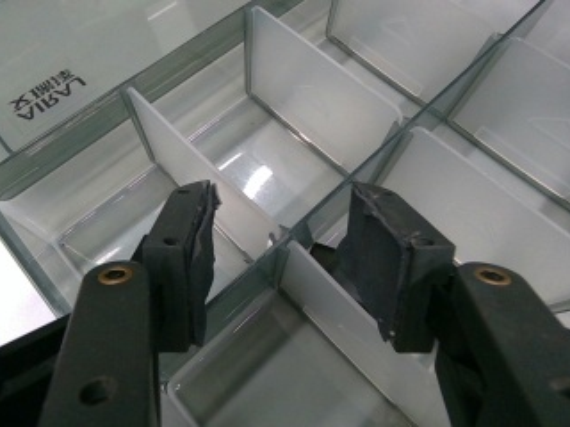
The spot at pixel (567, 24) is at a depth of 15.3 cm.
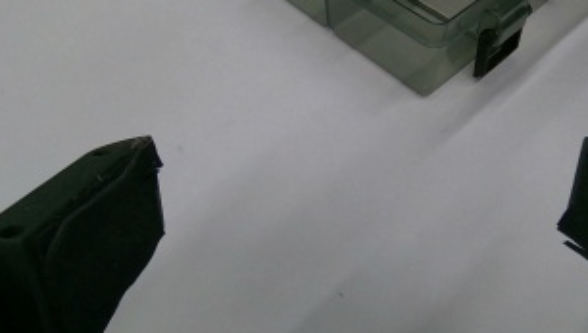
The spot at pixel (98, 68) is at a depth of 21.7 cm.
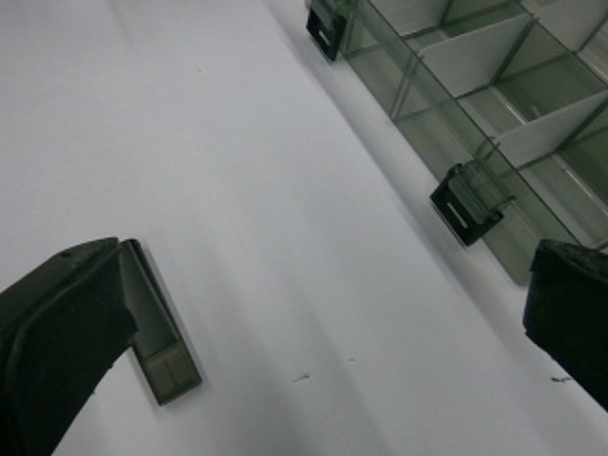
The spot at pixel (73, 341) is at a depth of 6.7 cm.
